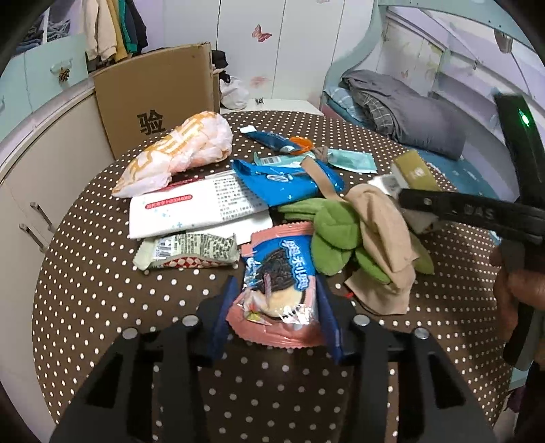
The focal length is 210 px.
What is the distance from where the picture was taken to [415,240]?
157 millimetres

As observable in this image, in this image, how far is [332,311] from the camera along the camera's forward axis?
8.4 cm

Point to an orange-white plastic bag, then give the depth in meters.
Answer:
[181,153], 0.162 meters

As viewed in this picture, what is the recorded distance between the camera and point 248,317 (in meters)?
0.095

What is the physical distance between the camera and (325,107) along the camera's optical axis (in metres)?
1.282

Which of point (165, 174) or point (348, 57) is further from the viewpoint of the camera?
point (348, 57)

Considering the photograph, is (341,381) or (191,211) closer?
(341,381)

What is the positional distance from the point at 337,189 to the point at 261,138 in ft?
0.373

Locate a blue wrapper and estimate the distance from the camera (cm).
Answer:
[290, 181], 16.5 cm

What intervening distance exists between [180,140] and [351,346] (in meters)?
0.192

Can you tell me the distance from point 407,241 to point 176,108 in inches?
30.69

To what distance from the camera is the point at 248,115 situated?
288 mm

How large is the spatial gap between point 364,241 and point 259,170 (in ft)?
0.323

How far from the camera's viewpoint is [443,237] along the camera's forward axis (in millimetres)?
170

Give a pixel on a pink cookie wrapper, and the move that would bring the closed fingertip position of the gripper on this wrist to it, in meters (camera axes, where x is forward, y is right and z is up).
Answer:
(283, 273), offset (-0.018, 0.005, 0.010)

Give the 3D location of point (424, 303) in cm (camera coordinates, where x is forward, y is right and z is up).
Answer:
(12.3, 11.6, -5.9)

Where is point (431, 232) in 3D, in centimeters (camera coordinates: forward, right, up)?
(17.2, 16.3, -0.5)

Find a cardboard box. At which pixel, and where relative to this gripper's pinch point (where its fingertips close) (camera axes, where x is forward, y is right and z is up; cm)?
(153, 99), offset (40.8, -42.1, 48.2)

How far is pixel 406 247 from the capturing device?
4.62 inches

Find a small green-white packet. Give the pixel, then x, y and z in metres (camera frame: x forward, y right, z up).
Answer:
[187,250], at (0.126, -0.056, -0.015)

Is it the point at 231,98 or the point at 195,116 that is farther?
the point at 231,98

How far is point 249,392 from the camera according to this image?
85mm

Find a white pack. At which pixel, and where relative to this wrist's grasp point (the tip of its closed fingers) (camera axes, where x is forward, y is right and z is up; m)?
(191, 208), offset (0.008, -0.058, 0.048)
